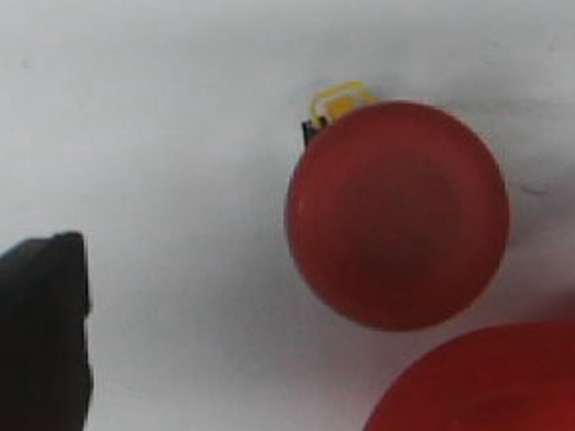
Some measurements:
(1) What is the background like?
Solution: A plain, whitish surface
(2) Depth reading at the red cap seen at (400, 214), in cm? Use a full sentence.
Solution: The photo places the red cap seen at (400, 214) at a depth of 17.2 cm.
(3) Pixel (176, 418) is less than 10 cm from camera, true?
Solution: No
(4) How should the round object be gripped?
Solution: Close the grip gently on opposite sides of its rim, keeping clear of the small item tucked beside it.
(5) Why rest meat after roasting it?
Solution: Resting lets the juices settle, so less runs out when the meat is cut.
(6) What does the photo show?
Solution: A dull red, round object sits on a pale surface, with a small yellow and black item partly hidden behind it. A brighter red, rounded shape is at the bottom right corner. A dark shape juts in from the left edge, and the picture is rather blurry.
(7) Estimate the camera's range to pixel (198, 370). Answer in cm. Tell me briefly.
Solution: The depth of pixel (198, 370) is 25.0 cm.
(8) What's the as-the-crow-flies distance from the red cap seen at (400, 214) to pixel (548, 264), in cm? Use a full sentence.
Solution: As the crow flies, the red cap seen at (400, 214) to pixel (548, 264) is 8.8 cm.
